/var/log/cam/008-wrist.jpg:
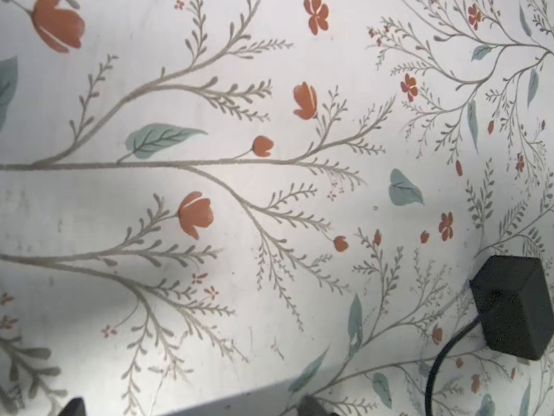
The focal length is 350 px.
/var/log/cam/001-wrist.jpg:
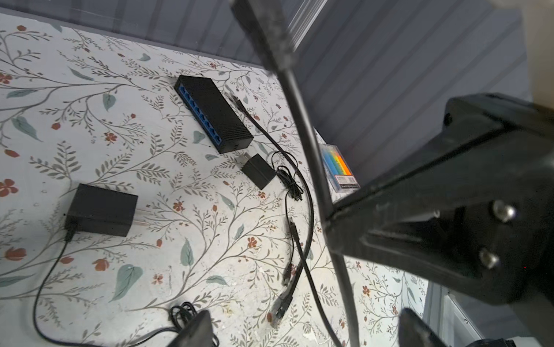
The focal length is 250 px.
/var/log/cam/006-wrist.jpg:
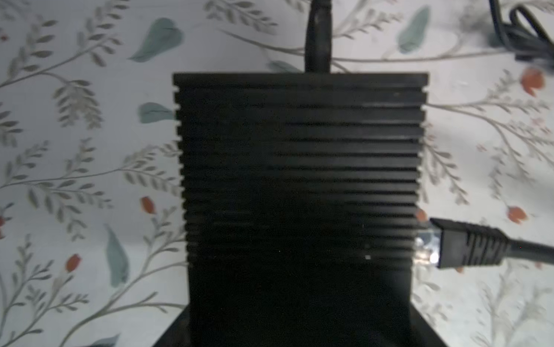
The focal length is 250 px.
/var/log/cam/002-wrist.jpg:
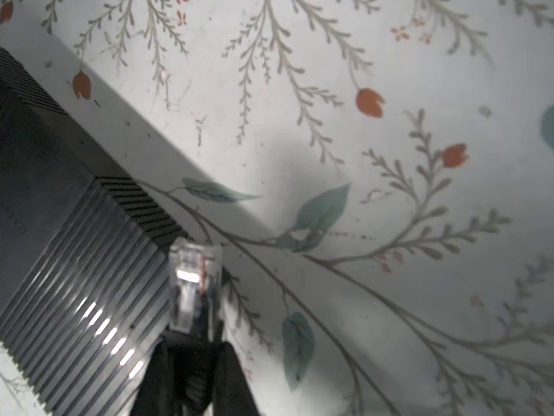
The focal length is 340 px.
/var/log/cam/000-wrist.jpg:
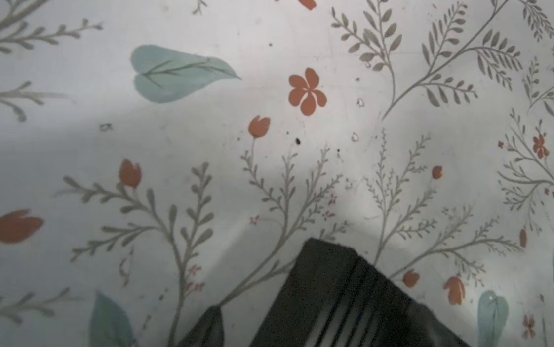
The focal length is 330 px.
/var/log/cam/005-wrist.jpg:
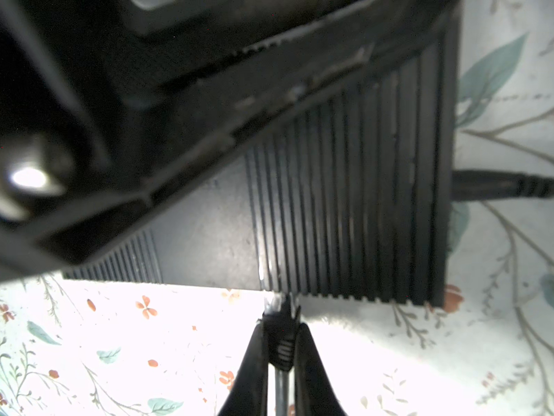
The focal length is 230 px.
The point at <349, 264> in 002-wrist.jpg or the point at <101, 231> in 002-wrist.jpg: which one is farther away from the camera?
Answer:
The point at <349, 264> in 002-wrist.jpg
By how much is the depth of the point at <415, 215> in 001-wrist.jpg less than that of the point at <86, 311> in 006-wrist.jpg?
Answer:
6.5 centimeters
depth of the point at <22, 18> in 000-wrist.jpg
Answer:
9.8 centimeters
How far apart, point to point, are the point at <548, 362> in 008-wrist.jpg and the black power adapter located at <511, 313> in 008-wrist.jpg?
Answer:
12.3 centimeters
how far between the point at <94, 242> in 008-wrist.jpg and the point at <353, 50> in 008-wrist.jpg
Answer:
15.3 centimeters
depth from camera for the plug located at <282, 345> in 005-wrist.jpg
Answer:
8.2 centimeters
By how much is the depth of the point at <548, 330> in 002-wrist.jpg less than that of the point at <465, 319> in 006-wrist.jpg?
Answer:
2.3 centimeters
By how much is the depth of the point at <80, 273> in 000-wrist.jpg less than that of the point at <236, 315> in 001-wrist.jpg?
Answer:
18.5 centimeters
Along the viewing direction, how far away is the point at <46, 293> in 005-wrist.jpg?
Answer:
15.5 centimeters
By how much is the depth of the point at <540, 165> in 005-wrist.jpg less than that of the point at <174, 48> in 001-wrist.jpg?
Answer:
46.5 centimeters
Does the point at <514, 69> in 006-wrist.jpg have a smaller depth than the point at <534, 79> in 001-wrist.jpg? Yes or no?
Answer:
No
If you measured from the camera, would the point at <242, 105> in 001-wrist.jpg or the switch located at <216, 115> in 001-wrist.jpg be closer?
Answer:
The switch located at <216, 115> in 001-wrist.jpg
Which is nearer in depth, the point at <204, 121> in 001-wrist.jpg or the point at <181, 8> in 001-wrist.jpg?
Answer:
The point at <204, 121> in 001-wrist.jpg
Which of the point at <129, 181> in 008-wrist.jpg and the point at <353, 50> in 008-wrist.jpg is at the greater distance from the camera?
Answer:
The point at <353, 50> in 008-wrist.jpg
